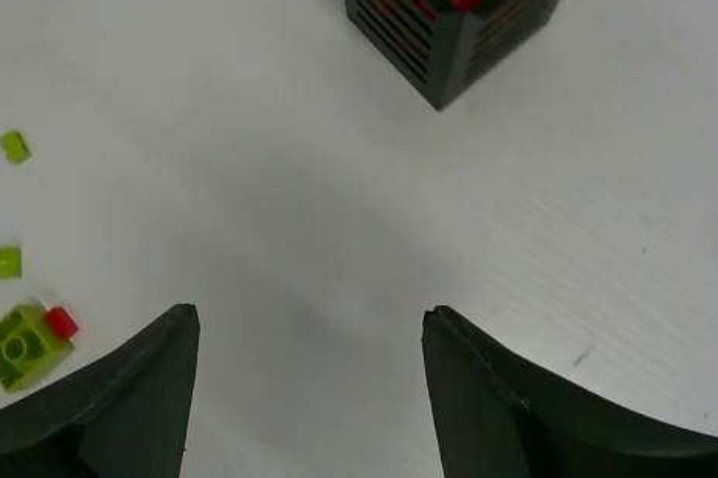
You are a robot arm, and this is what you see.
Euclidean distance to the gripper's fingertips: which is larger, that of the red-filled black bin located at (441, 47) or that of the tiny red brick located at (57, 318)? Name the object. tiny red brick
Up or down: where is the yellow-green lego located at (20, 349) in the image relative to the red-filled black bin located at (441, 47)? down
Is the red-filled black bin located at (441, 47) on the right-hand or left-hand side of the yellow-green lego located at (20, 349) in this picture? right
